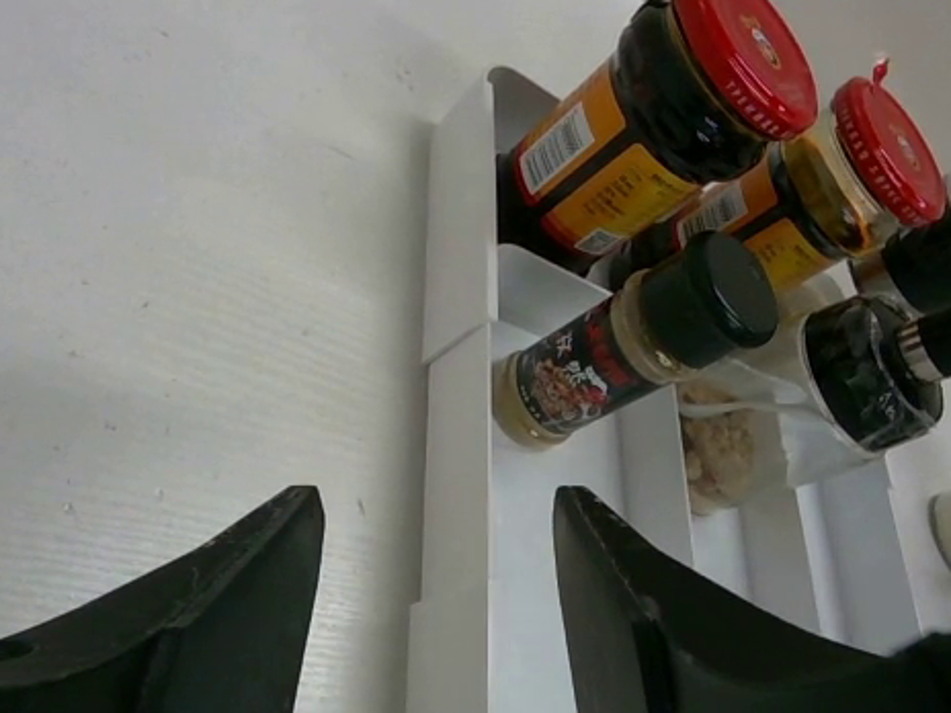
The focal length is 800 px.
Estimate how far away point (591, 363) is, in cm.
27.5
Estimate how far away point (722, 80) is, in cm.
24.4
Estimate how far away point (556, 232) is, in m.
0.307
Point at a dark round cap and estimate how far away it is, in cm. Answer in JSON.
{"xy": [706, 300], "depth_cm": 23.6}
